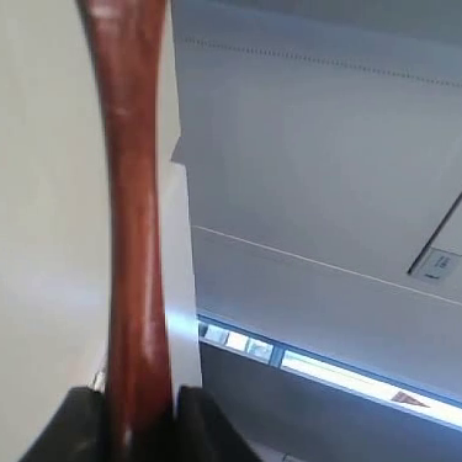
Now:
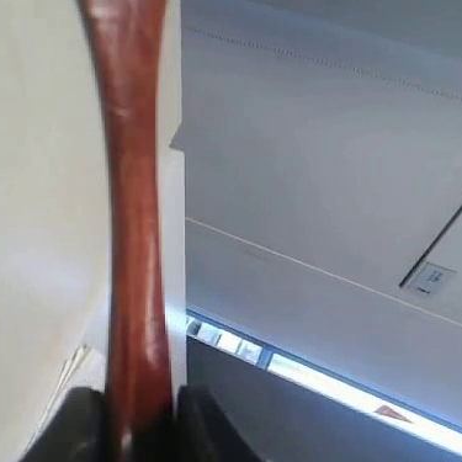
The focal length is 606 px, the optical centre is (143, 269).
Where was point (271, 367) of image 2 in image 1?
[284, 364]
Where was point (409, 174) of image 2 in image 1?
[409, 163]
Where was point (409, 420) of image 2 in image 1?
[426, 405]
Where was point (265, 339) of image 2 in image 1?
[275, 337]
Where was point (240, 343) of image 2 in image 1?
[248, 341]
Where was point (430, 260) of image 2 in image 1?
[436, 246]
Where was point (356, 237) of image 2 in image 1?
[360, 228]
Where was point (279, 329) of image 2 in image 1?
[289, 326]
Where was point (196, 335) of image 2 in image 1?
[204, 337]
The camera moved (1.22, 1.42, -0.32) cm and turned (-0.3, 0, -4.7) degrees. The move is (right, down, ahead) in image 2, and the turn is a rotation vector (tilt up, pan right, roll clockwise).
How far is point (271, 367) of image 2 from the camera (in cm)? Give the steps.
In image 1: (284, 364)
Lens distortion: small
With the camera's turn undone = (284, 364) rotated by (0.3, 0, 4.7) degrees = (276, 372)
Parallax in x = 276 − 271 = 5 px, too small to triangulate
Depth by eye ≈ 227.1 cm
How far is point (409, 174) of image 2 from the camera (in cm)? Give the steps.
In image 1: (409, 163)
Lens distortion: small
With the camera's turn undone = (409, 163) rotated by (0.3, 0, 4.7) degrees = (417, 182)
Parallax in x = 417 − 409 = 8 px, too small to triangulate
Depth by eye ≈ 110.3 cm
